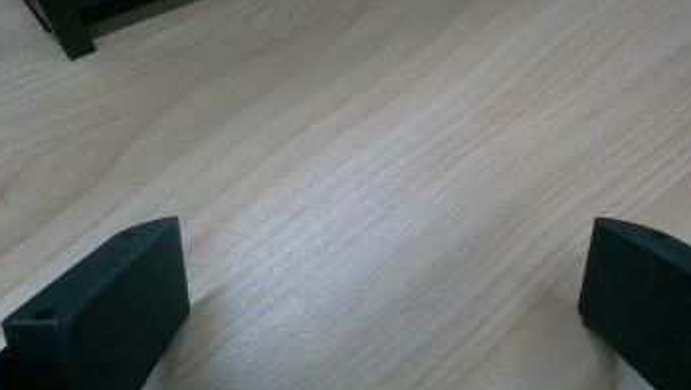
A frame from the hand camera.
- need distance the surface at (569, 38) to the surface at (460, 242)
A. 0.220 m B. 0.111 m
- B. 0.111 m
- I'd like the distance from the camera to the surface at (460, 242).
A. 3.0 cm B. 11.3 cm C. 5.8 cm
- B. 11.3 cm
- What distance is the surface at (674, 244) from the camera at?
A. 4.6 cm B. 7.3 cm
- B. 7.3 cm
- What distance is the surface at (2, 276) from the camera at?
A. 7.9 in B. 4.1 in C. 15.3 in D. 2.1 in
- B. 4.1 in
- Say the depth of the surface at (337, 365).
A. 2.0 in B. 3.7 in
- B. 3.7 in
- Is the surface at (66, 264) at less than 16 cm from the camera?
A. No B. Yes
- B. Yes
